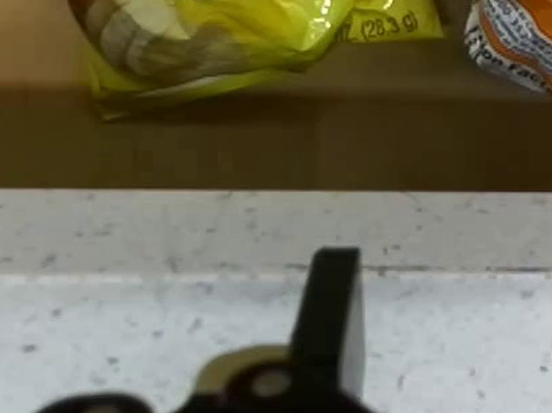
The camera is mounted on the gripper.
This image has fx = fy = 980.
(1) For this image, is the camera closer to point (132, 20) or not, when compared with point (408, 302)?
[A] Yes
[B] No
Solution: B
(2) In this picture, how far from the camera is point (519, 408)?
[A] 36 centimetres
[B] 22 centimetres
Solution: B
(3) Let me know how far beyond point (474, 16) point (359, 90) sits along the viewing direction.
[A] 9 centimetres
[B] 14 centimetres
Solution: A
(4) From this vantage point, how far off is point (78, 247)?
[A] 22 centimetres
[B] 38 centimetres
Solution: A
(5) What depth would a depth sensor at the camera report for point (318, 311)?
[A] 20 centimetres
[B] 13 centimetres
Solution: B
(6) Could you work out the distance between point (474, 16) and point (318, 311)?
[A] 15 centimetres
[B] 30 centimetres
Solution: A
(7) Straight-line distance, point (519, 408) to point (132, 20)?
[A] 16 centimetres
[B] 8 centimetres
[C] 61 centimetres
[D] 31 centimetres
Solution: A
